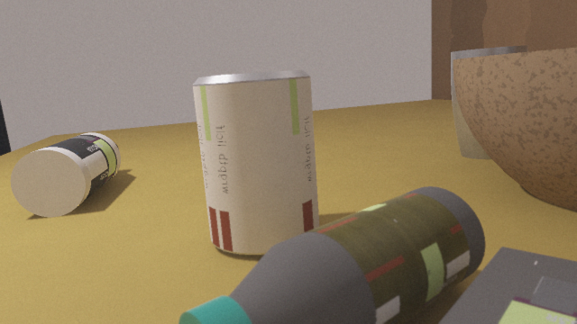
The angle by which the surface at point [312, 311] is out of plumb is 27 degrees.
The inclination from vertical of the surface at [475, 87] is 9 degrees.
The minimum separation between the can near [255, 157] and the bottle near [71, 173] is 15 centimeters.
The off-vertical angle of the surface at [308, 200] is 0 degrees.
